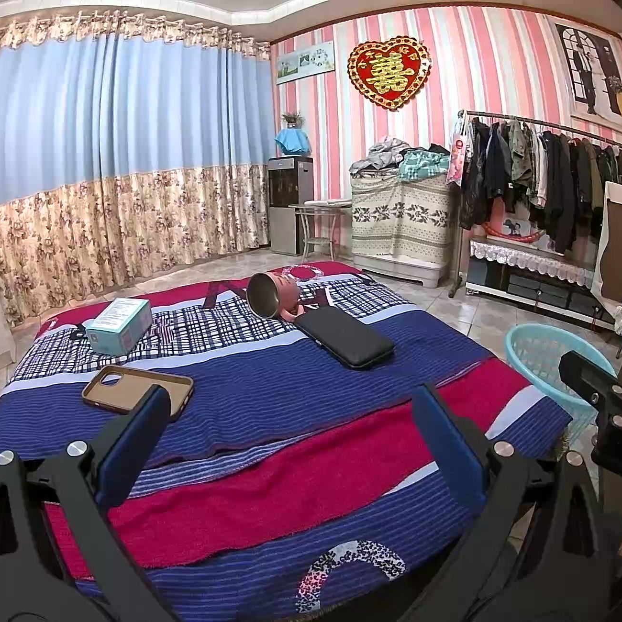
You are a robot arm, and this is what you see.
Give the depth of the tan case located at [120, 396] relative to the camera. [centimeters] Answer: 31.8 cm
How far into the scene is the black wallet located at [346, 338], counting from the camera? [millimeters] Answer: 415 mm
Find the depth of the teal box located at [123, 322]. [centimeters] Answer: 40.2 cm
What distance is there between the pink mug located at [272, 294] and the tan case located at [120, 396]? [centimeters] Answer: 28.5 cm
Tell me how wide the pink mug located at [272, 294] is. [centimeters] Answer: 9.2 cm
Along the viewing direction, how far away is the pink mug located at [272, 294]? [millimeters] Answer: 491 mm
